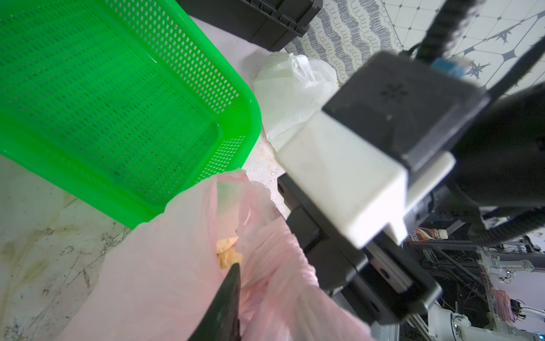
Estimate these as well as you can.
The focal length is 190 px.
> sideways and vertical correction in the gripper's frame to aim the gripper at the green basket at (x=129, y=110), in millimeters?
Left 218 mm and up 25 mm.
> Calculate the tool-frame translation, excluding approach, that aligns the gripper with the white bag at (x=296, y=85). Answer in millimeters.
Right 57 mm and up 47 mm.
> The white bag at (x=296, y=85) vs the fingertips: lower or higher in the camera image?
Higher.
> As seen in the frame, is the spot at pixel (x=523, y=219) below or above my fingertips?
Above.
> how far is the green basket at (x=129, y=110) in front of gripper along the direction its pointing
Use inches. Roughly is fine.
10 in.
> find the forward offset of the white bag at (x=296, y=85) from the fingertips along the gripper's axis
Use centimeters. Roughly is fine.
36 cm.
